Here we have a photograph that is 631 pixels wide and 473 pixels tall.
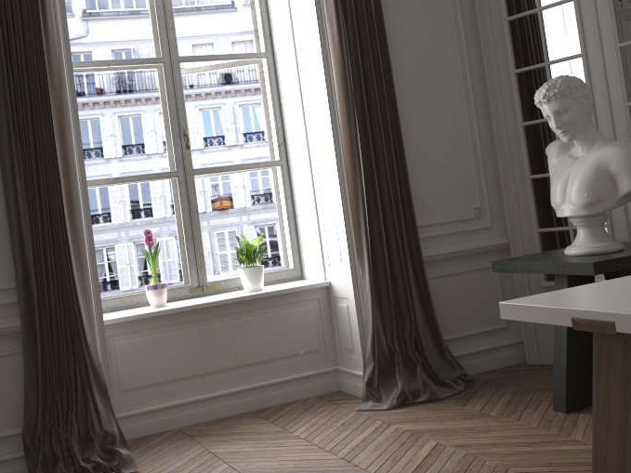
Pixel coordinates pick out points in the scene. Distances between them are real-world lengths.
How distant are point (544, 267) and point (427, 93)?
155 centimetres

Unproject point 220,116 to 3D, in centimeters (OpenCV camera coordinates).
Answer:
(-96, -121, 822)

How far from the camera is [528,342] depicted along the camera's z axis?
210 inches

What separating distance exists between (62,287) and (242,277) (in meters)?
1.30

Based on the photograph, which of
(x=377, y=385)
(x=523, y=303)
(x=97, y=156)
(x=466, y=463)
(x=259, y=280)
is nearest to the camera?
(x=523, y=303)

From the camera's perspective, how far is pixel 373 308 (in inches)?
188

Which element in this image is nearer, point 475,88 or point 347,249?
point 347,249

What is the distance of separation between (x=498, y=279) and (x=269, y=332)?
1.52 metres

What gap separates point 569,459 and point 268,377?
80.8 inches

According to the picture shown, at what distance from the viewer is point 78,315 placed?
4.17 m

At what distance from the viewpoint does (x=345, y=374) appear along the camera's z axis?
5174 millimetres

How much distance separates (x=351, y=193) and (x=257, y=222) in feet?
11.8

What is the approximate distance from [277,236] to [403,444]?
4575mm

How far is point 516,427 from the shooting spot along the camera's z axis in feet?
13.2

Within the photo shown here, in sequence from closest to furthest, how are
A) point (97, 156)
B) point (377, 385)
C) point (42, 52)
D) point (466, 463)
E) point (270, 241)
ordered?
point (466, 463) → point (42, 52) → point (377, 385) → point (97, 156) → point (270, 241)

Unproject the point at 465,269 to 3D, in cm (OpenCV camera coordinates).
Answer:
(94, 21, 526)

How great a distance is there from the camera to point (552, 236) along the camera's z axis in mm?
5108

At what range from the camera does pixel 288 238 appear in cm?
559

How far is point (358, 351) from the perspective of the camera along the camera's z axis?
16.4 ft

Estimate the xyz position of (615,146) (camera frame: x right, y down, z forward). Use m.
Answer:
(1.47, -0.44, 4.07)

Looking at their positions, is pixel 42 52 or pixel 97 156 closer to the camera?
pixel 42 52

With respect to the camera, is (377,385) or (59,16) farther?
(377,385)

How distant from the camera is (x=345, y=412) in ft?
15.5
